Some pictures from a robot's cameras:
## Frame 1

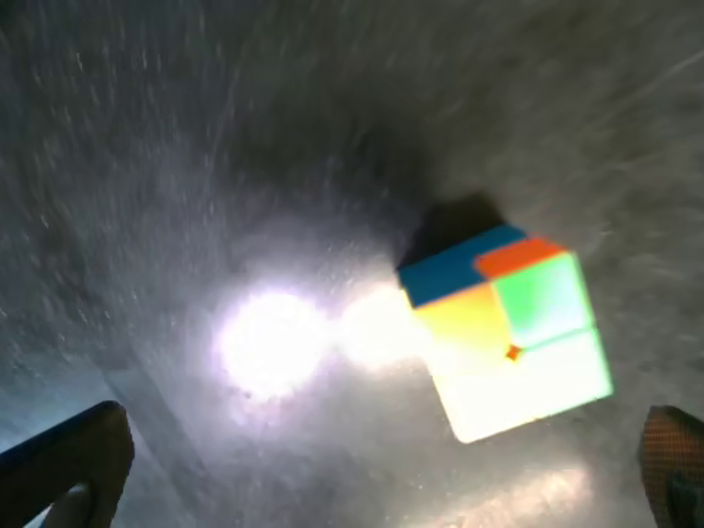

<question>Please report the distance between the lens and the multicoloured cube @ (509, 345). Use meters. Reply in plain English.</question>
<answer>It's about 0.149 metres away.</answer>
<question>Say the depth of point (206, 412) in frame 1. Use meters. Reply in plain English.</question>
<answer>0.210 metres or so.</answer>
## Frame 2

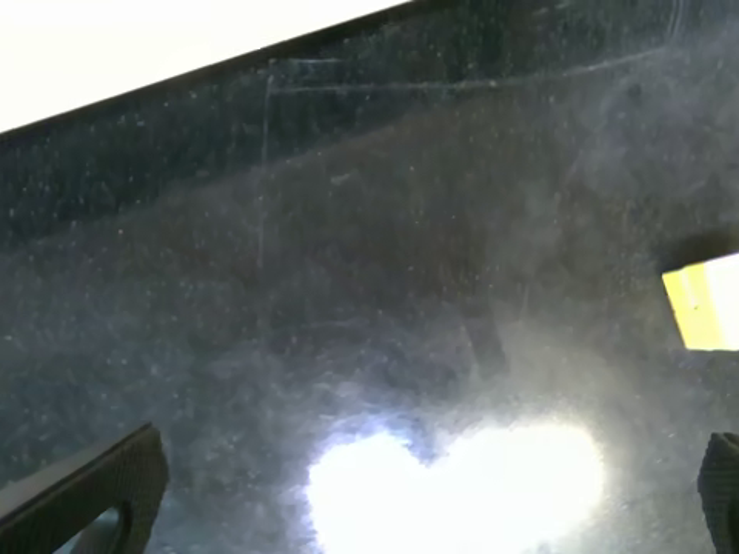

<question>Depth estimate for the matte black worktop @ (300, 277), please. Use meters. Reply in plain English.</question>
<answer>Roughly 0.333 metres.</answer>
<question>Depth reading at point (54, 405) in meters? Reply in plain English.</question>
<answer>Approximately 0.338 metres.</answer>
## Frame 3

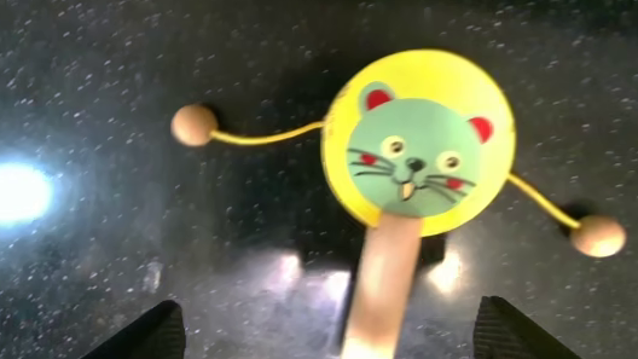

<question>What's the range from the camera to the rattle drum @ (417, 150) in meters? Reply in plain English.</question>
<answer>Roughly 0.102 metres.</answer>
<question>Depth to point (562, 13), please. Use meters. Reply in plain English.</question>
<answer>Estimated at 0.107 metres.</answer>
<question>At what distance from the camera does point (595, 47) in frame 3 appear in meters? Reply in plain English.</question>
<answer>I'd estimate 0.109 metres.</answer>
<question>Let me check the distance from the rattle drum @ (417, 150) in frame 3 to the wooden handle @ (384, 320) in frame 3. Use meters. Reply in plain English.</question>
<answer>Around 0.048 metres.</answer>
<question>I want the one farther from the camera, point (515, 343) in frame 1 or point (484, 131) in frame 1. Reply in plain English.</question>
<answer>I'd go with point (484, 131) in frame 1.</answer>
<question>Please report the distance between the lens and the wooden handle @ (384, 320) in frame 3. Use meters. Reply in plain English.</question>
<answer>Estimated at 0.109 metres.</answer>
